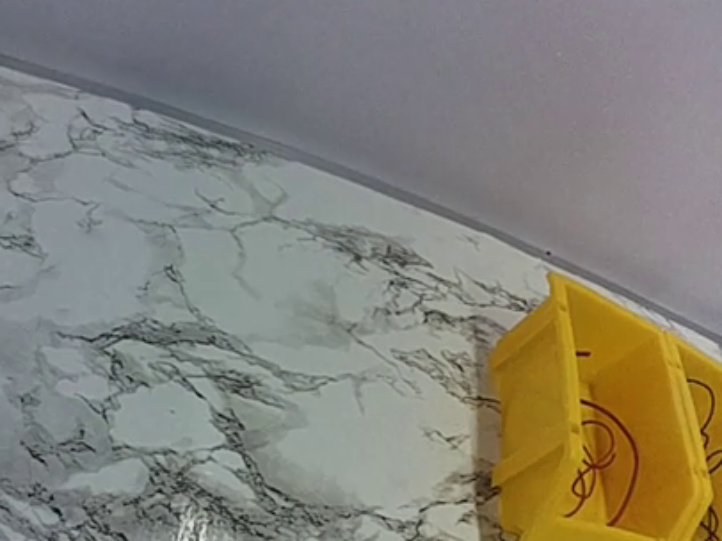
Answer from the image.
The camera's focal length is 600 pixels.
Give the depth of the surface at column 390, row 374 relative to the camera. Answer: 373mm
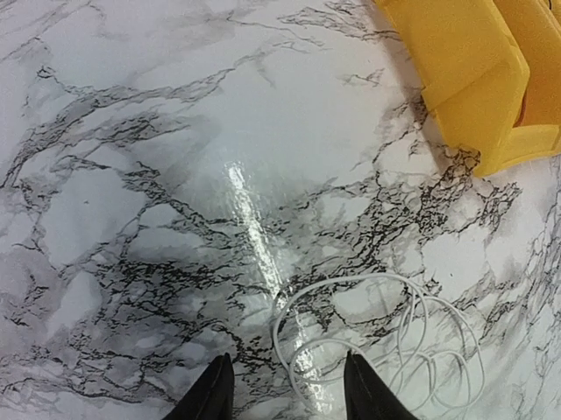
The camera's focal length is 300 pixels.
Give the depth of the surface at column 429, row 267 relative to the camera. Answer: 153mm
